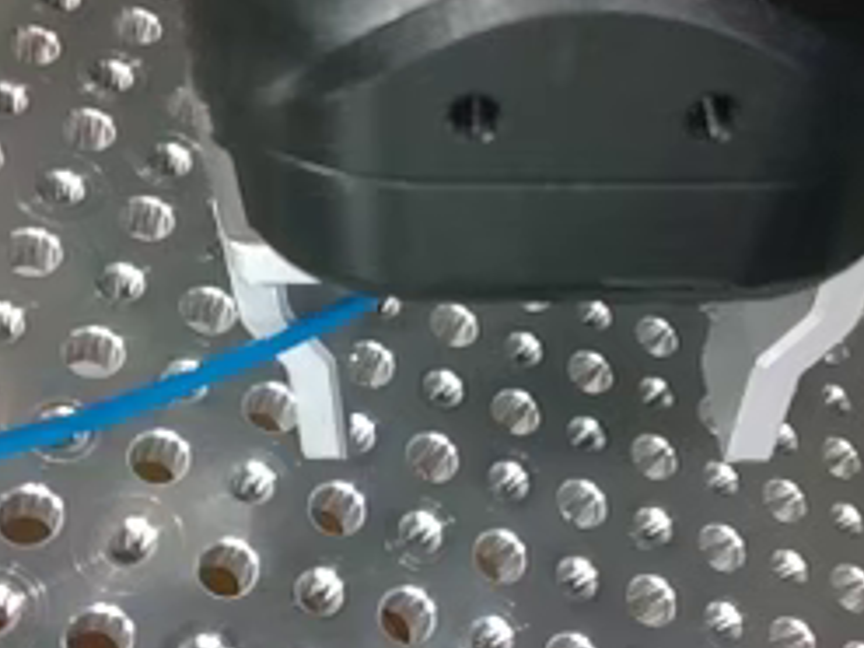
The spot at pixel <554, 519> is 0.0 cm above the work surface.
